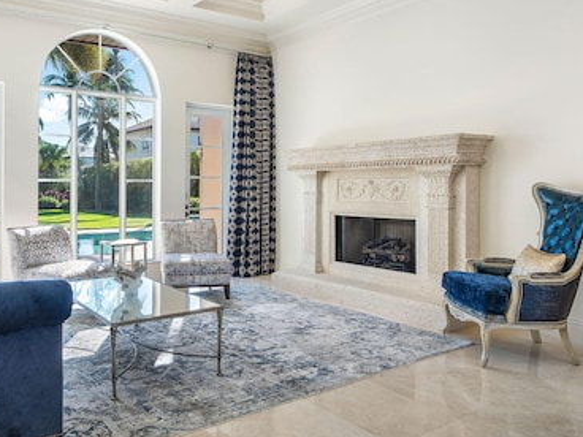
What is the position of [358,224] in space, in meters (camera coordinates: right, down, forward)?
(0.69, 0.06, 5.89)

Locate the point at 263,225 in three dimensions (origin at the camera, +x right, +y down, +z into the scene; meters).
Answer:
(-0.38, 0.09, 6.81)

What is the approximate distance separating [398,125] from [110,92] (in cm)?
314

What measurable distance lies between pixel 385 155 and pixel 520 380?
236cm

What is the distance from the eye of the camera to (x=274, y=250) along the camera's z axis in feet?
22.9

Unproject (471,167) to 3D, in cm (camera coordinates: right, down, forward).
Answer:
(150, -44, 481)

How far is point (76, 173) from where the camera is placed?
5459 millimetres

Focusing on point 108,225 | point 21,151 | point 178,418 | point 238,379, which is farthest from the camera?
point 108,225

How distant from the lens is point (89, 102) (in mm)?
5574

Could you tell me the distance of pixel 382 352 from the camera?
3887 millimetres

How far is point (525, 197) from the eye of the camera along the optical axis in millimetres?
4662

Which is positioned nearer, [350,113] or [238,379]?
[238,379]

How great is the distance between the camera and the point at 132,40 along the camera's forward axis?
573cm

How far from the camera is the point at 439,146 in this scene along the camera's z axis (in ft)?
15.4

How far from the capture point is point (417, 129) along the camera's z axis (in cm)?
536

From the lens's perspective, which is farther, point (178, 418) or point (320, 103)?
point (320, 103)

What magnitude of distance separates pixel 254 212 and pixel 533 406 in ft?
13.6

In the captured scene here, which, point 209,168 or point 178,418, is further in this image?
point 209,168

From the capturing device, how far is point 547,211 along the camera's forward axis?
13.6 feet

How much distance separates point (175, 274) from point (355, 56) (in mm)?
3063

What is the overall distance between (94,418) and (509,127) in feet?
12.9

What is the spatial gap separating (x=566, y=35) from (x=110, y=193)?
4.49 meters

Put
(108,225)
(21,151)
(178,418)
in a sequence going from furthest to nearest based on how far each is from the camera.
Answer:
(108,225)
(21,151)
(178,418)
